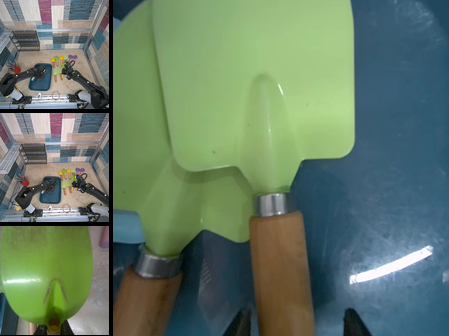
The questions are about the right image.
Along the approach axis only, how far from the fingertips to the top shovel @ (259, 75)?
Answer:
3 cm
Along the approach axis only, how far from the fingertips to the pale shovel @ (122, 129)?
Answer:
2 cm
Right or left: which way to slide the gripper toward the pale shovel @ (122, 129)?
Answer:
left
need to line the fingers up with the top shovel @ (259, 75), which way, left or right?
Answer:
left
